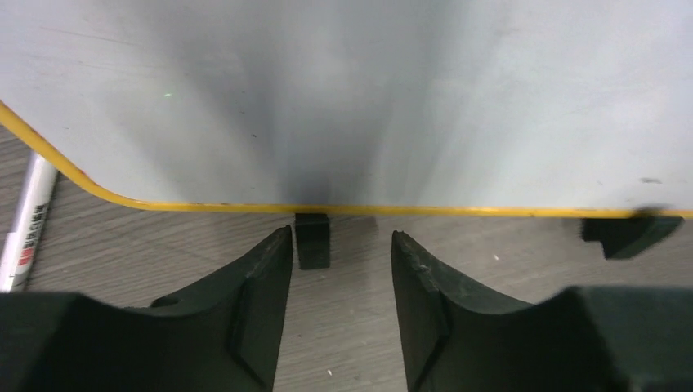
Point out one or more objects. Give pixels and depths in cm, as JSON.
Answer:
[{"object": "white marker", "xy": [29, 220], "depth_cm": 15.2}]

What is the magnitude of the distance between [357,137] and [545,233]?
0.412 feet

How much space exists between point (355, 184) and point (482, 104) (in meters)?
0.049

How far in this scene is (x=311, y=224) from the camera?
0.436 ft

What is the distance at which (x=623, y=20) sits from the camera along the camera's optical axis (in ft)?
0.235

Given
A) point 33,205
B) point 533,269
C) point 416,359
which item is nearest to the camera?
point 416,359

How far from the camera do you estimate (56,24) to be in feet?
0.236

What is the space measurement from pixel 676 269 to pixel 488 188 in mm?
140

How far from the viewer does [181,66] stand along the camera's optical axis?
8.1cm

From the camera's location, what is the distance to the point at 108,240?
0.539 ft

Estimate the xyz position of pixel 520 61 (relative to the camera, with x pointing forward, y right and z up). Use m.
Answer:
(0.080, 0.040, 0.031)

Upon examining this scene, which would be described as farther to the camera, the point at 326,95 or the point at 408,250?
the point at 408,250

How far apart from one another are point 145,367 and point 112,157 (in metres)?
0.085

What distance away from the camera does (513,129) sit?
10.0 centimetres

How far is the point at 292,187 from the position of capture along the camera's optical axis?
125mm

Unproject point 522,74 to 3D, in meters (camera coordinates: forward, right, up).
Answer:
(0.083, 0.042, 0.029)

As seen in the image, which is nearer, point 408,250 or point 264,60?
point 264,60

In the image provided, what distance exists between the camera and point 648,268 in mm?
182
